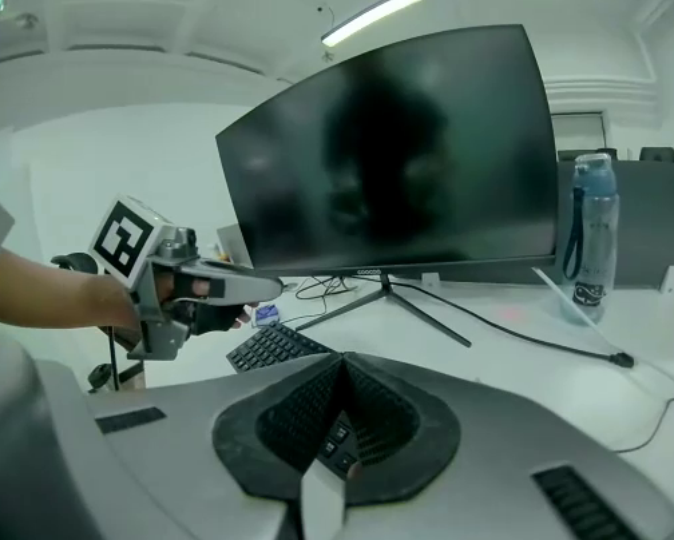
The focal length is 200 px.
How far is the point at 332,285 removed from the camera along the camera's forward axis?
60.7 cm

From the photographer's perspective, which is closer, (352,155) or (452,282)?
(352,155)

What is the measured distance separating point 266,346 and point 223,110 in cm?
287.5

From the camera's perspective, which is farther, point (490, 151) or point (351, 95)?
point (351, 95)

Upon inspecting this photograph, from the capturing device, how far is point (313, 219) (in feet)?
1.192

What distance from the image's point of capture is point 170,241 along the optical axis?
16.5 centimetres

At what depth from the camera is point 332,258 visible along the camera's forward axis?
0.384m

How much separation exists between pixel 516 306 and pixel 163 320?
51.7 centimetres

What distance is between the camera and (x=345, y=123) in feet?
0.869

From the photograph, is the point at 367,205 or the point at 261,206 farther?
the point at 261,206

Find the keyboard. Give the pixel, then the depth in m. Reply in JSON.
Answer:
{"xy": [272, 345], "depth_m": 0.347}

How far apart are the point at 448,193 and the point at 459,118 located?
0.349 ft

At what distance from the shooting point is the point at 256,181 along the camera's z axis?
37.9 cm

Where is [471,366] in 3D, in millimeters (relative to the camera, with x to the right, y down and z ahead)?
(182, 136, 233)

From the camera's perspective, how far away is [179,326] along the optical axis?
173 mm

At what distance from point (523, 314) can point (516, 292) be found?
79 millimetres

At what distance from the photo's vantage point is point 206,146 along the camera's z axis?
5.840 feet

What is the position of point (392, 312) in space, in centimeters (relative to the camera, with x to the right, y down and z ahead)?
(11.3, 8.7, 40.3)
